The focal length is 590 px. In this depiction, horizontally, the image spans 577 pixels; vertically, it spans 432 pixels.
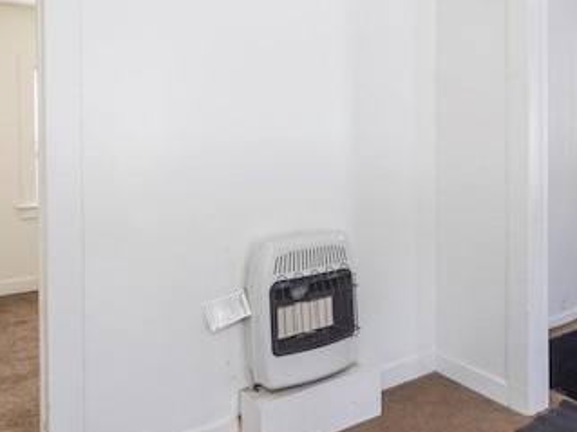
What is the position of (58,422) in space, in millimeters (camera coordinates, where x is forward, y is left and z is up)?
(2249, 821, -738)

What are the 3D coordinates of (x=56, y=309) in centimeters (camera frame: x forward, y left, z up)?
(220, 82, -33)

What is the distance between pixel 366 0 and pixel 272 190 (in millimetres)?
1051

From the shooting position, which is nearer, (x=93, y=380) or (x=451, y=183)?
(x=93, y=380)

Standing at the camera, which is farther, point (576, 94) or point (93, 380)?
point (576, 94)

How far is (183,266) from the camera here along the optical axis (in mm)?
2450

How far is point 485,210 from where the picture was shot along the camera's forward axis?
2.89 metres

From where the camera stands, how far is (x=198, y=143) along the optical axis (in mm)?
2427

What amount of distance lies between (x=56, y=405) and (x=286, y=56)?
5.43 feet

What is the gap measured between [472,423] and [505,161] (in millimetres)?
1225

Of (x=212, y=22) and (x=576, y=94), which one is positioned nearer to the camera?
(x=212, y=22)

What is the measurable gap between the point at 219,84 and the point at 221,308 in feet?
3.07

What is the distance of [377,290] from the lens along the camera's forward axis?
119 inches

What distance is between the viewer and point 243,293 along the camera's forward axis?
257 cm

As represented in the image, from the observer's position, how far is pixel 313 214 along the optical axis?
278cm

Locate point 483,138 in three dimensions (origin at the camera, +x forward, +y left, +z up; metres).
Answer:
(2.85, -0.97, 0.39)

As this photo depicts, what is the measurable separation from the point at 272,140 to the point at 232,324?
32.1 inches

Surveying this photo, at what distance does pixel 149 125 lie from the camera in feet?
7.59

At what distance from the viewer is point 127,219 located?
2.31m

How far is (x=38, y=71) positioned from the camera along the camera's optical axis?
2136 millimetres

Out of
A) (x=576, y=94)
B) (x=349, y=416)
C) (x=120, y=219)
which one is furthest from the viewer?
(x=576, y=94)

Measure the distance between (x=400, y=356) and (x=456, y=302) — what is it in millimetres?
414

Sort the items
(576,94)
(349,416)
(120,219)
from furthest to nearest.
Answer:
(576,94)
(349,416)
(120,219)
